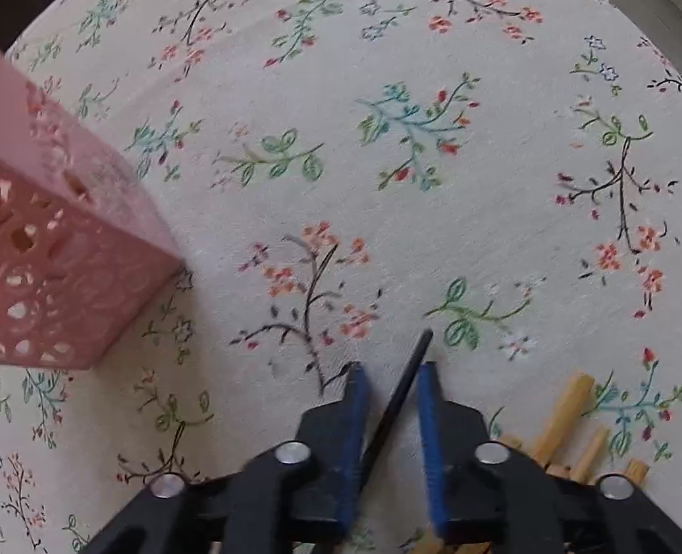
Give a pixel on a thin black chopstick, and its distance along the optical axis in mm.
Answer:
[395, 408], 121 mm

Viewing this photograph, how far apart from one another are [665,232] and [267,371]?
15.3cm

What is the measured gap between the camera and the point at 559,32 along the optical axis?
138 millimetres

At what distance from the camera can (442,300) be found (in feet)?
0.41

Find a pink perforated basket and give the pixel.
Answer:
(20, 256)

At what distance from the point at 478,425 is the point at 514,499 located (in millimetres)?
26

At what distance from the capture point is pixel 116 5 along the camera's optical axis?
184 mm

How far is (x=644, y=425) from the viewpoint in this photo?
0.10 meters

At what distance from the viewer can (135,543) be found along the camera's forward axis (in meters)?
0.06

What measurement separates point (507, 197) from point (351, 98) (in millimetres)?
70

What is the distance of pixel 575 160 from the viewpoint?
0.414 ft

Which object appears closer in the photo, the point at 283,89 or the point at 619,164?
the point at 619,164

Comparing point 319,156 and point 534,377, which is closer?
point 534,377

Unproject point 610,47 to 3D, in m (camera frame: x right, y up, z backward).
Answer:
(0.118, 0.107, -0.133)

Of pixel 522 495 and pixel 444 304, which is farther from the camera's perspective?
pixel 444 304

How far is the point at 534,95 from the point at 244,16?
0.14 m

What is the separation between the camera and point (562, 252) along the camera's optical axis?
12.1 cm

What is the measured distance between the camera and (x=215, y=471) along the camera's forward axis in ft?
0.42

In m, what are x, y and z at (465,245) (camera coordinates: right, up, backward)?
(0.040, 0.011, -0.128)
